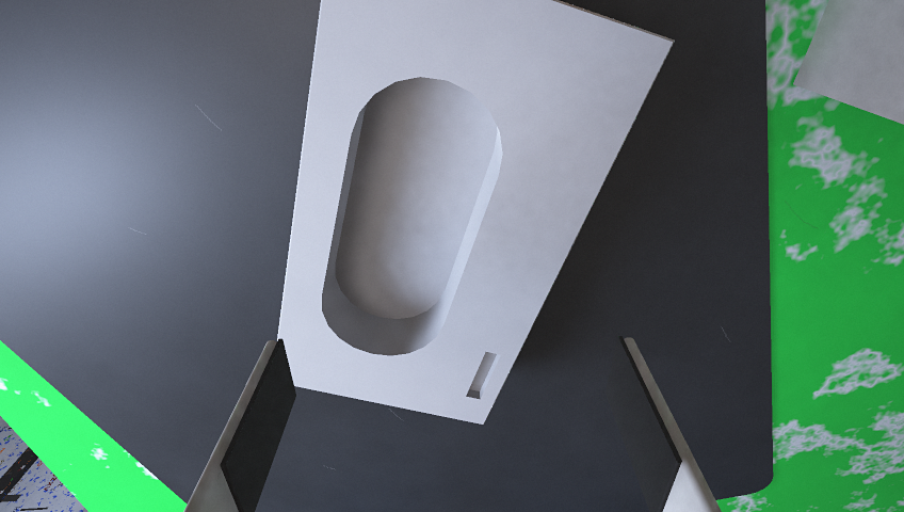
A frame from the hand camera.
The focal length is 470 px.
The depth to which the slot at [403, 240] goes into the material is 23 mm.
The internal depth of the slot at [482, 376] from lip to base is 4 mm.
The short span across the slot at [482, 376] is 6 mm.
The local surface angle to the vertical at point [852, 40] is 0 degrees.
